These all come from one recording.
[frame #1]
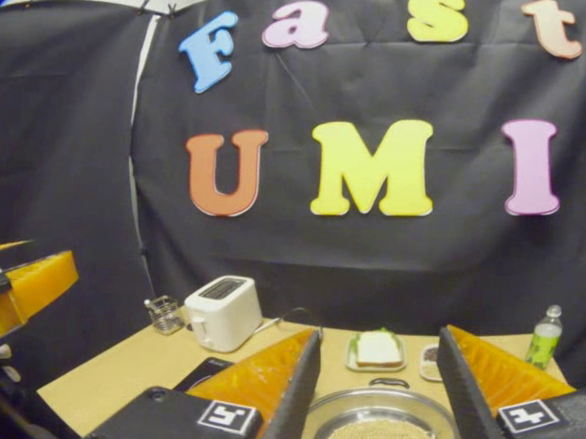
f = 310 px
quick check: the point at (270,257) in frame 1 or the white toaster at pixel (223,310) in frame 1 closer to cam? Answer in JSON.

{"estimate": "white toaster at pixel (223,310) in frame 1"}

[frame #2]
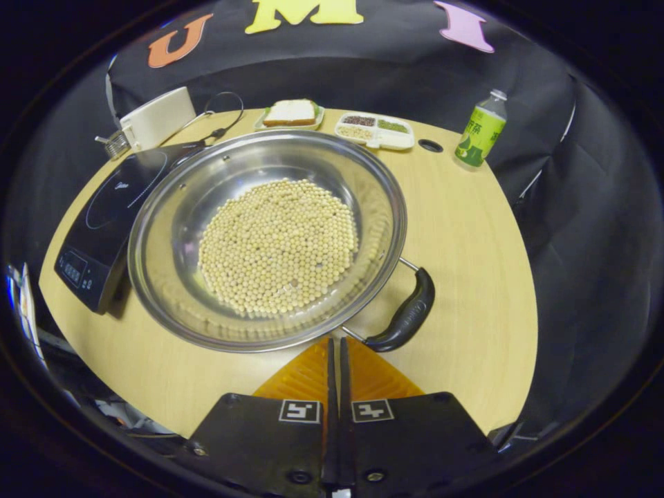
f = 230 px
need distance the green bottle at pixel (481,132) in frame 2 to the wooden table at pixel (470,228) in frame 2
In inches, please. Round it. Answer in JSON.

{"estimate_in": 8}

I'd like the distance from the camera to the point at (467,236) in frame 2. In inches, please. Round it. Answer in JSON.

{"estimate_in": 10}

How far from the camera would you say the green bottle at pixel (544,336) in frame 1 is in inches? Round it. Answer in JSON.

{"estimate_in": 16}

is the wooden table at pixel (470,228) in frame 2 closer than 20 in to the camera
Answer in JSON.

{"estimate": true}

